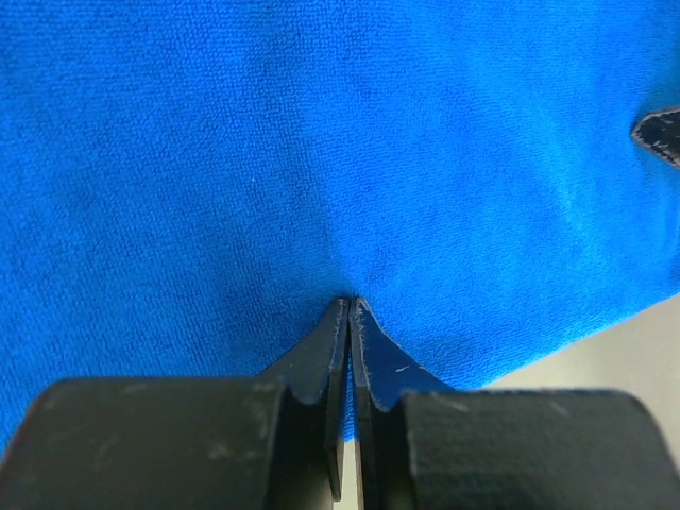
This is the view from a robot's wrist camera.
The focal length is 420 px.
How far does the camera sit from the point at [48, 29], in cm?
10.2 cm.

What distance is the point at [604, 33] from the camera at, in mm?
166 mm.

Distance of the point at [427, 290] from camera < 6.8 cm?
No.

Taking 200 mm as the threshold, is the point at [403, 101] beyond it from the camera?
No.

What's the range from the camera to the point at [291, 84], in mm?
125 mm.

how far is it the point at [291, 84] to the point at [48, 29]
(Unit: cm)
6.2 cm.

